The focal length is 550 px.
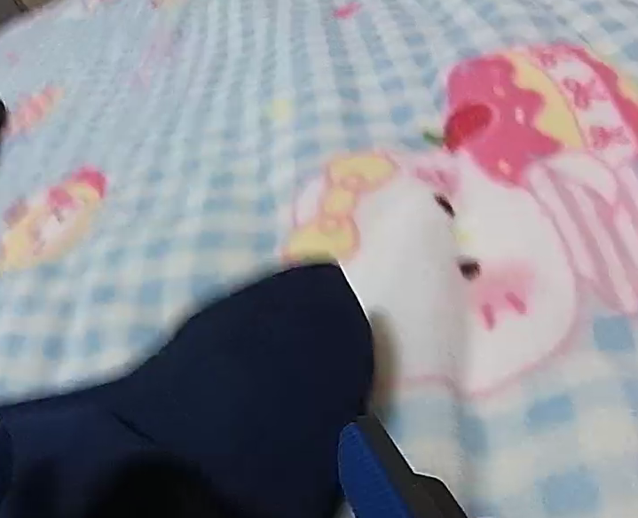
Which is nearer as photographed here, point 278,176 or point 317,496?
point 317,496

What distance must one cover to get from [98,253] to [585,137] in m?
0.262

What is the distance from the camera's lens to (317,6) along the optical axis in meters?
0.469

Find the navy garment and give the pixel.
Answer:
[174, 483]

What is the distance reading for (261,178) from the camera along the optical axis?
0.294 metres

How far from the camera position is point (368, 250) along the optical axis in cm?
22.6

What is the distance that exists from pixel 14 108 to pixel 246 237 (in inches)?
23.22

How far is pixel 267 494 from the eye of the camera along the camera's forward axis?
13.0 centimetres

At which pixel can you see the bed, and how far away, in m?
(351, 40), 0.386 m

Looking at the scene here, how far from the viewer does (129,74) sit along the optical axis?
22.06 inches

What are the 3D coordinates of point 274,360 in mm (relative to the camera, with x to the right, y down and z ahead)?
(-12, 28, 151)

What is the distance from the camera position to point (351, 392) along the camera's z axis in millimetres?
151

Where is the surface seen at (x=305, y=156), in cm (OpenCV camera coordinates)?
(-0.6, -5.5, 29.2)

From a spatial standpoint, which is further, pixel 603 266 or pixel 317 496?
pixel 603 266

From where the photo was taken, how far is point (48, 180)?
42.7 centimetres

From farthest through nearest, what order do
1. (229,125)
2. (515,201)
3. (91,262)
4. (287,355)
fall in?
1. (229,125)
2. (91,262)
3. (515,201)
4. (287,355)

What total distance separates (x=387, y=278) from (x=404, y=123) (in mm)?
113

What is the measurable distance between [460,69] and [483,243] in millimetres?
134

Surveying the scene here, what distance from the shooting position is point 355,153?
27.8 cm
